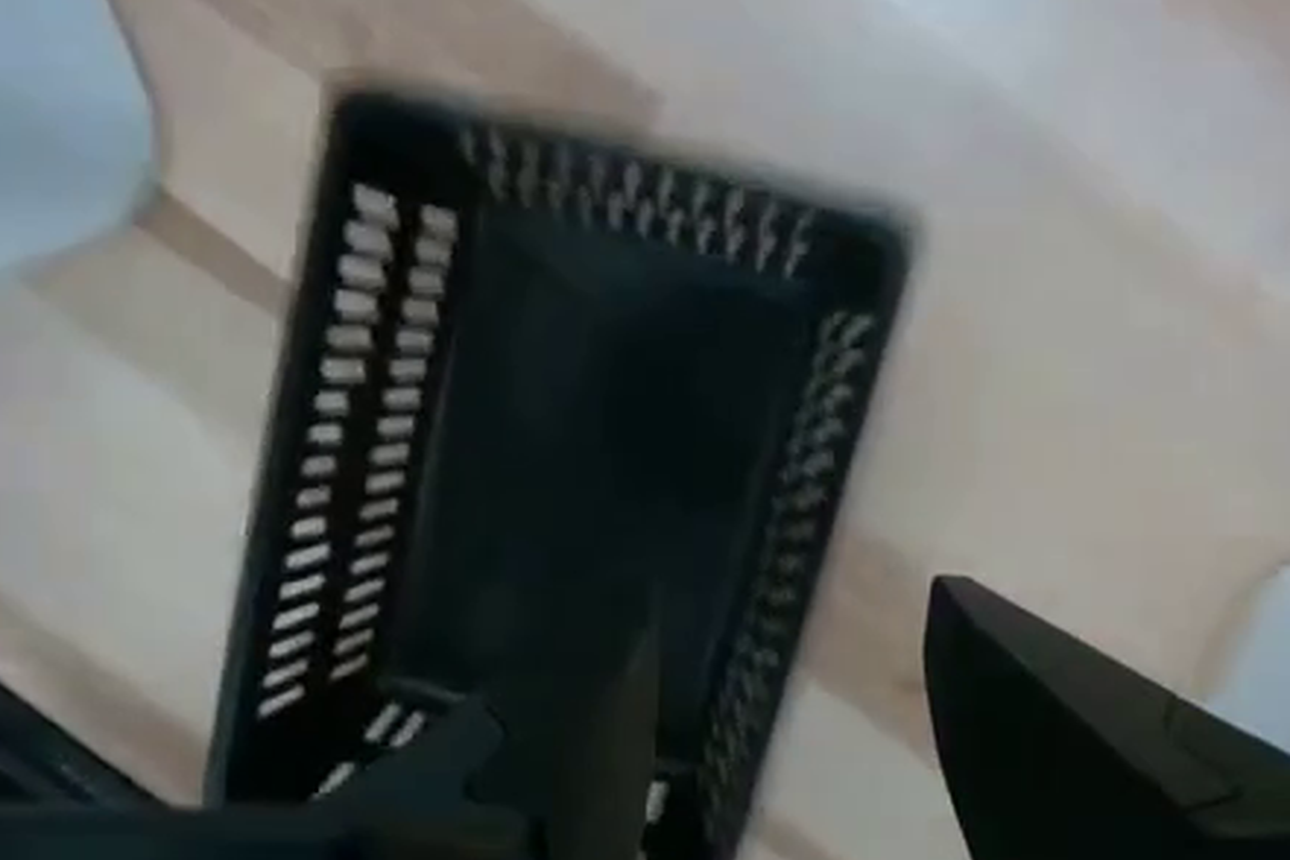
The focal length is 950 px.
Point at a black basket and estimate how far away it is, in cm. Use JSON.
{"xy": [592, 317], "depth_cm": 23.3}
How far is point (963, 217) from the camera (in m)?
0.223
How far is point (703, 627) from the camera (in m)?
0.243
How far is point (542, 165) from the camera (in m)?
0.189
